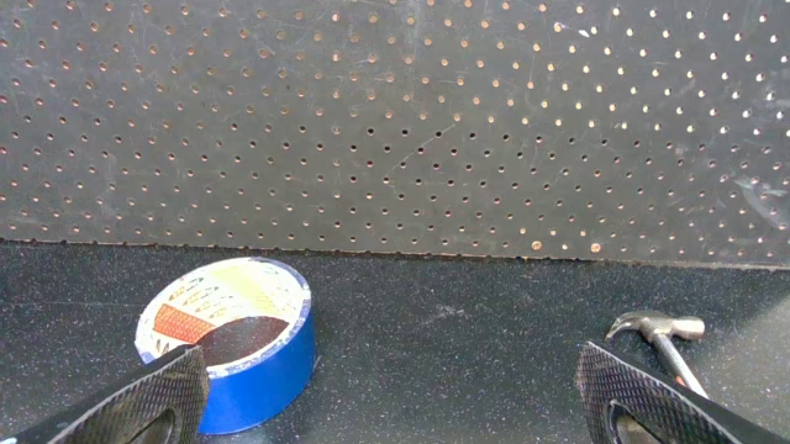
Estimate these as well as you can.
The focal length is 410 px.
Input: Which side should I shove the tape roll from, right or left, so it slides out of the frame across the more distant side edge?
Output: Left
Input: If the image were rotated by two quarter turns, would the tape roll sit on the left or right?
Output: Right
